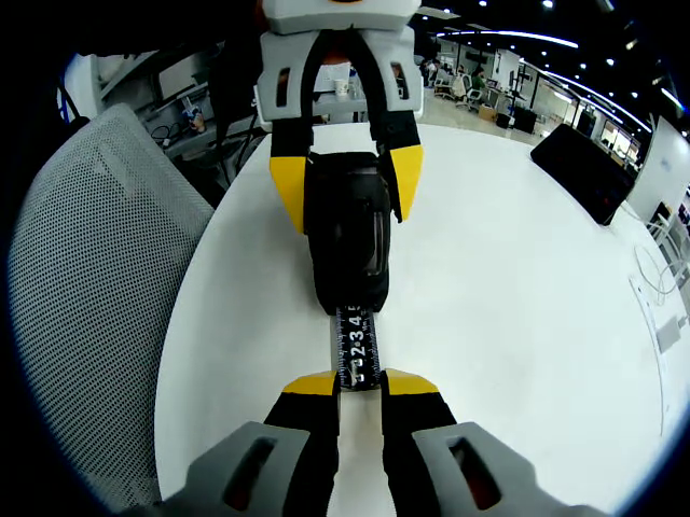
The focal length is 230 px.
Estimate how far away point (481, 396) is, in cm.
10.9
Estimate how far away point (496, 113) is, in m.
2.982
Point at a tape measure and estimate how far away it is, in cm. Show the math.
Pixel: (356, 333)
Edges: (338, 349), (377, 346)
Size in pixels = √((377 − 338)² + (349 − 346)²) = 39 px
Actual size ≈ 2.3 cm
Distance = focal length × actual size ÷ size in pixels = 230 × 2.3 ÷ 39 = 13.6 cm
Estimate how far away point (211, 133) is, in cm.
76.9
